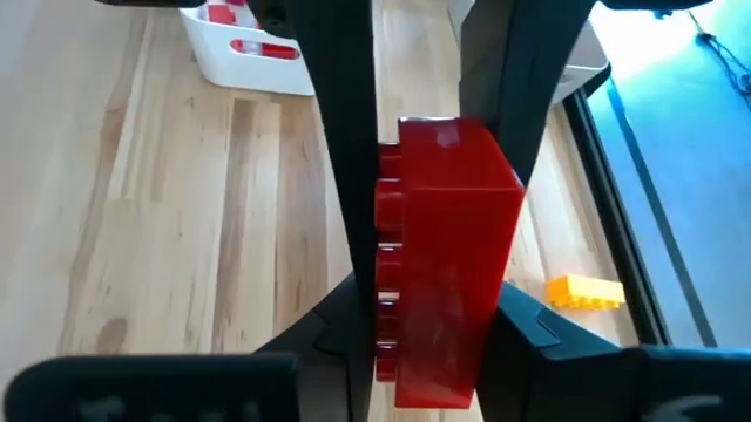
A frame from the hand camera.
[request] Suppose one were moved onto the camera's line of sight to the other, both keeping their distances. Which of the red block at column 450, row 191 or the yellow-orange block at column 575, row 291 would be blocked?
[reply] The yellow-orange block.
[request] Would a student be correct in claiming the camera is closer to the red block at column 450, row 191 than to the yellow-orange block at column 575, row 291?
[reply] Yes.
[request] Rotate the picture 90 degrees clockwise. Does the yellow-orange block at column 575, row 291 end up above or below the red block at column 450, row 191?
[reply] Below.
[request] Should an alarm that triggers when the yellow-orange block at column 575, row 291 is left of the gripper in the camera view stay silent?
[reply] Yes.
